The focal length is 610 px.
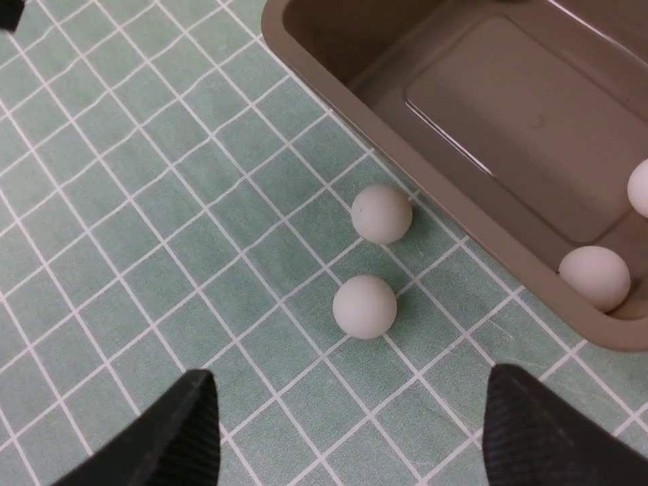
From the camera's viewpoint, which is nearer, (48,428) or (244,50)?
(48,428)

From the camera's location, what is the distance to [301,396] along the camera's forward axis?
0.384 m

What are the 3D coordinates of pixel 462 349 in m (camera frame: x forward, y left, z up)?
(0.372, -0.085, -0.065)

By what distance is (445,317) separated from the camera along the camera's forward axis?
0.381 m

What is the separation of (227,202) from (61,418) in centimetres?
18.5

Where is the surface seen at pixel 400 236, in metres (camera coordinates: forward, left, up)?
(0.388, -0.049, 0.004)

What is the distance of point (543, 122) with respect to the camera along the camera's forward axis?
41.1 cm

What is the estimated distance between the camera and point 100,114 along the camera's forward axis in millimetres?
498

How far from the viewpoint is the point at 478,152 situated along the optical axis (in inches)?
16.27

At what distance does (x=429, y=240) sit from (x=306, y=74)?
5.20 inches

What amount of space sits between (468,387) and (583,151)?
17.0cm

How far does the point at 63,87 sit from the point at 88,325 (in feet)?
0.693

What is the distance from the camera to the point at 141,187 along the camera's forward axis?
46.5 cm

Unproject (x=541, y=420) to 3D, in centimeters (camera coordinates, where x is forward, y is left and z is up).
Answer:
(9.2, -3.3, -2.7)

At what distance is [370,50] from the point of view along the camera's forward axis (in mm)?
446

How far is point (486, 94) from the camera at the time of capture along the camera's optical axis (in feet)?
1.405

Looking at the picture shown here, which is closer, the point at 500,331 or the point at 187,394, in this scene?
the point at 187,394

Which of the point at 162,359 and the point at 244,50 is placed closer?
the point at 162,359

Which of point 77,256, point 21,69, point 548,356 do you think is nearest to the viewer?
point 548,356

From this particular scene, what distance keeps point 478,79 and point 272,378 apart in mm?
251

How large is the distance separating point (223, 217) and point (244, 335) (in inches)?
3.54

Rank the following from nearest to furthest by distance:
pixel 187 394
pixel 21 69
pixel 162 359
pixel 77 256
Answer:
pixel 187 394
pixel 162 359
pixel 77 256
pixel 21 69

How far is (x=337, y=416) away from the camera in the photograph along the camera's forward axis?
374 mm
